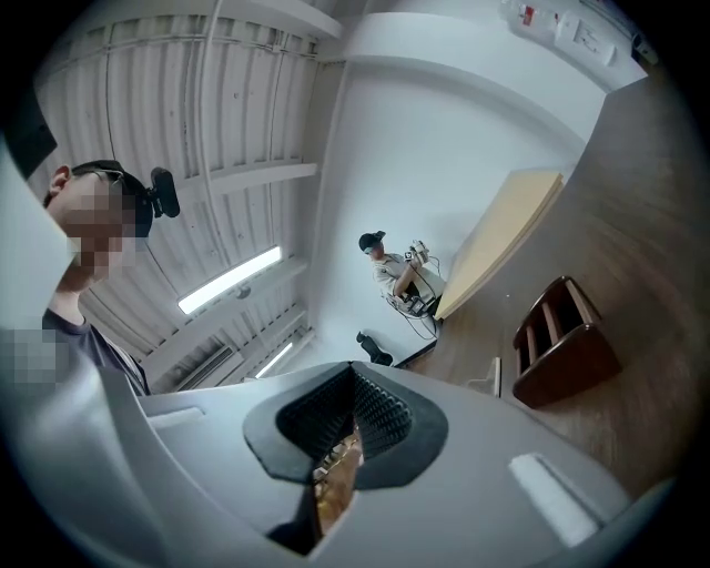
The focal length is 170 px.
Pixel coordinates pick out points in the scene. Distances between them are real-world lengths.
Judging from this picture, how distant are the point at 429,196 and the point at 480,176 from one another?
0.51 m

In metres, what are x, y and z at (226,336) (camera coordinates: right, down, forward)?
(-2.302, 1.008, 2.504)

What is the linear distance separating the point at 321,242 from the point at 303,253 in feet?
1.62

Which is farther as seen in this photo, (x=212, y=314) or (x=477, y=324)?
(x=212, y=314)

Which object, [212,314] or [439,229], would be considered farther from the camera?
[212,314]

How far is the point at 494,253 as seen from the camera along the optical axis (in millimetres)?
657

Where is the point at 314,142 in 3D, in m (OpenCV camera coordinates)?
(-0.483, -1.673, 1.651)

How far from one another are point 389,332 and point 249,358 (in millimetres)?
2979

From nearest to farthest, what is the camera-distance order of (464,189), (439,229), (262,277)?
(464,189) → (439,229) → (262,277)

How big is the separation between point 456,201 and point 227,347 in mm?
3797

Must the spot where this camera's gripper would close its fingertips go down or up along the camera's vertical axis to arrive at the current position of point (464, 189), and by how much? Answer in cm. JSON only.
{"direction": "up", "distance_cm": 88.4}

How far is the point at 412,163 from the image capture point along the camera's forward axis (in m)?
1.37

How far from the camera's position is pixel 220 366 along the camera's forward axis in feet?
7.14

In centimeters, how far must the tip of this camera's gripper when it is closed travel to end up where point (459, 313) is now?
77.5

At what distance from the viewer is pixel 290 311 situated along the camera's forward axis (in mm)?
4004

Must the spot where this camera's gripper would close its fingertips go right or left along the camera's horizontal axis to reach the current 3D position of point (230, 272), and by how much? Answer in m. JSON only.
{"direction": "left", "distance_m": 1.167}

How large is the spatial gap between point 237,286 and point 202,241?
2.152 ft

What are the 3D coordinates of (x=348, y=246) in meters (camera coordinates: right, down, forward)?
(-0.082, -0.491, 2.371)

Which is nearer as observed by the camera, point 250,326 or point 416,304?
point 416,304

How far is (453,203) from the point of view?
1364 mm

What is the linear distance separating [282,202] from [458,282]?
2296 millimetres

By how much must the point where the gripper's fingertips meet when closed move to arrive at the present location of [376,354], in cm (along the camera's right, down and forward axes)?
(42.5, 134.1, 288.8)

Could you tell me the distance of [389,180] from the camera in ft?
5.18

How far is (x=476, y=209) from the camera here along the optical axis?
126.4cm

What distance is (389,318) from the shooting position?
2.67 meters

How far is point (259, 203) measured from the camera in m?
1.80

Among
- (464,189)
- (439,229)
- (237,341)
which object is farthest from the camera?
(237,341)
